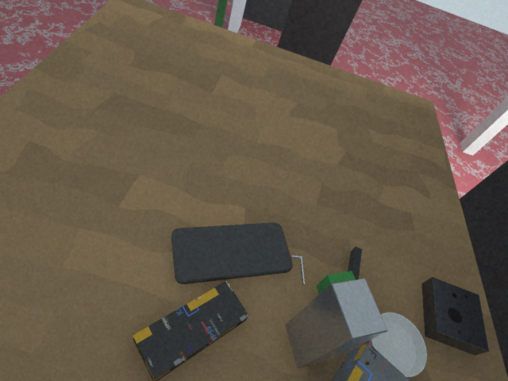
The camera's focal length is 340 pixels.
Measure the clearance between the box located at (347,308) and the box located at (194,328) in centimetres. 5
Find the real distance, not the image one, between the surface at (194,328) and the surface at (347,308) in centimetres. 16
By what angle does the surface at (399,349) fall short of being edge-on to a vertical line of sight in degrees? 90
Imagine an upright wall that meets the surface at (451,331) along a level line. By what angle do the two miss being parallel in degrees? 89
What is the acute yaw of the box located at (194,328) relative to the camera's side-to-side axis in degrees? 36
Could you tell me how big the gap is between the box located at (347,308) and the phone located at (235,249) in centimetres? 6
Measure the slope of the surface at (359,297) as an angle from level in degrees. 0
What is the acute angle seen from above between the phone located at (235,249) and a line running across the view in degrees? 13
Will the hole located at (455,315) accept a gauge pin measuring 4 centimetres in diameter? nope
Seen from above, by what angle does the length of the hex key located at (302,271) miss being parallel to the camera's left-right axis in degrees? 89
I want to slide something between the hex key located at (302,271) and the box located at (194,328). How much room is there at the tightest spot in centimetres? 9
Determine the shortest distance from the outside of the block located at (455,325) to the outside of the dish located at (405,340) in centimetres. 2
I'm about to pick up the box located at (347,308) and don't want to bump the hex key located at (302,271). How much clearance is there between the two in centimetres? 4
